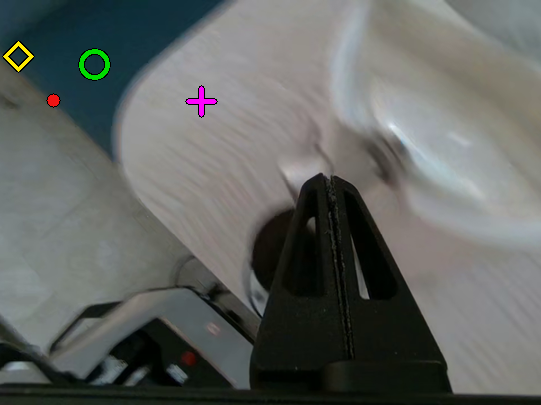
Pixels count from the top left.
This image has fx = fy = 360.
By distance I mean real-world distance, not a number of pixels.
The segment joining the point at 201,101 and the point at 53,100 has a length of 56.7 cm.
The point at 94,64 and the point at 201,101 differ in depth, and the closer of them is the point at 201,101.
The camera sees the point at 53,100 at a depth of 87.9 cm.
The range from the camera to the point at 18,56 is 93.1 cm.
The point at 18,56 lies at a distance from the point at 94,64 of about 20.2 cm.
